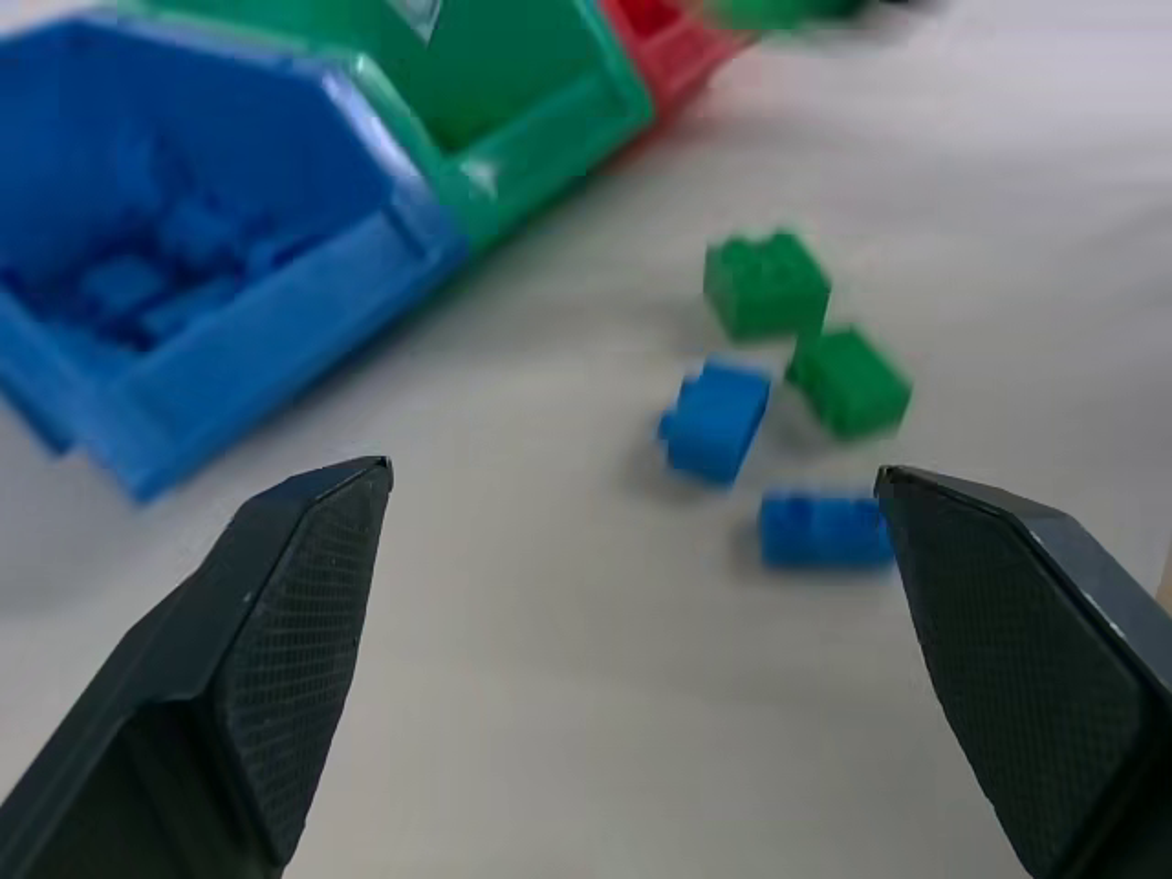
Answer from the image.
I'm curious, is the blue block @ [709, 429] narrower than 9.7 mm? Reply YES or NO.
NO.

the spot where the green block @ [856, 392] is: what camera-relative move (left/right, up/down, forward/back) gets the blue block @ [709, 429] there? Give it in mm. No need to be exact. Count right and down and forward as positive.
+42, -10, +5

